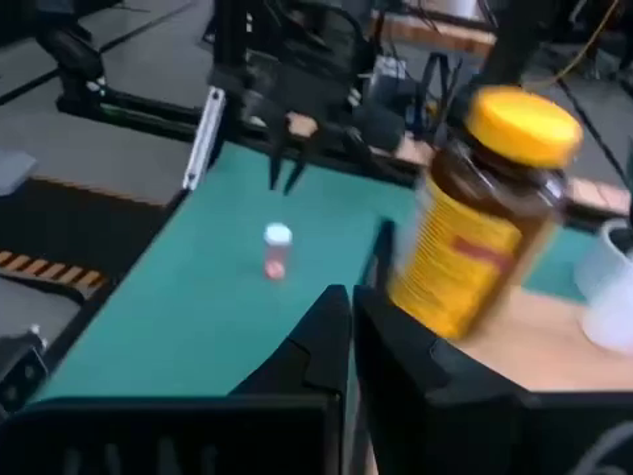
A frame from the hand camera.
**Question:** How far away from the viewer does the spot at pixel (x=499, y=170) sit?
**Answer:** Close to 19.5 centimeters.

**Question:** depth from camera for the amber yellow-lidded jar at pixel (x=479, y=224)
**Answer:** 19.8 centimeters.

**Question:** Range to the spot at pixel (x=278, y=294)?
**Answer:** I'd estimate 45.5 centimeters.

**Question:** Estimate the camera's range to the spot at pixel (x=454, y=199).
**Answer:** Close to 20.3 centimeters.

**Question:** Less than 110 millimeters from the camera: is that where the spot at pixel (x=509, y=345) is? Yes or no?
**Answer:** no

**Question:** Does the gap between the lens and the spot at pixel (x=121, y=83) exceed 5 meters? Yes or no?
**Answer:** no

